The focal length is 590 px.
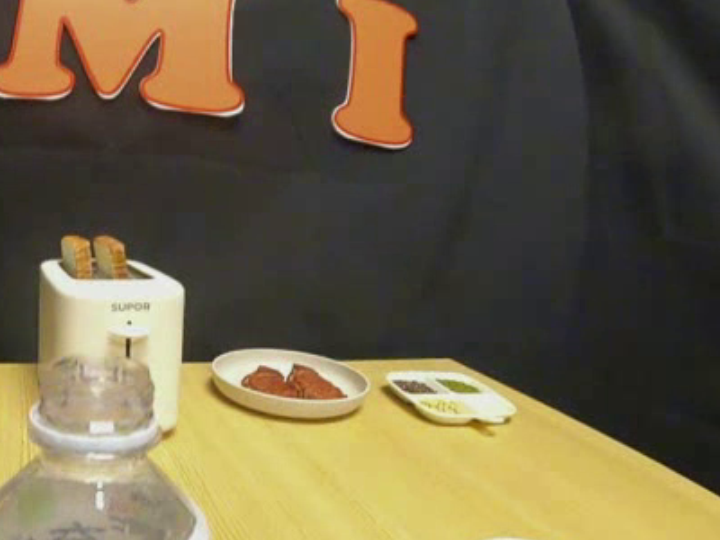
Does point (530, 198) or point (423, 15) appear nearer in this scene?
point (423, 15)

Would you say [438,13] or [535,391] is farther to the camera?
[535,391]

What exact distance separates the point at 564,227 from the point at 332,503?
3.422 feet

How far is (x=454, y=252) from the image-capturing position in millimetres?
1121

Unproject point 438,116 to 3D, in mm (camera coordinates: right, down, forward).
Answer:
(167, -323, 1073)

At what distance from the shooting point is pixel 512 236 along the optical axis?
121.6cm

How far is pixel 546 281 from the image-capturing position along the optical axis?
4.222ft

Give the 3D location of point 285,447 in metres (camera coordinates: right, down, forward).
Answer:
(-0.066, 0.194, 0.546)

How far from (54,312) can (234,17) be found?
607 mm

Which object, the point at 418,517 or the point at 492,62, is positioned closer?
the point at 418,517

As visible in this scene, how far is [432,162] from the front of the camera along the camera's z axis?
107.2 centimetres

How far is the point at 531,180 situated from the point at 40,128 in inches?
38.11

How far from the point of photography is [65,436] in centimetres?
10.6

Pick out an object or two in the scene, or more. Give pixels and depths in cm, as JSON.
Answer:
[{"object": "toaster", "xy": [112, 323], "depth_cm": 47.0}]

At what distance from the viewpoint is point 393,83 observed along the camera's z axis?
1.007m

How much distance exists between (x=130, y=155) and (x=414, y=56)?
585 millimetres

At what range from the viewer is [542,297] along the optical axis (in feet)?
4.218

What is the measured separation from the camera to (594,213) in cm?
137.3
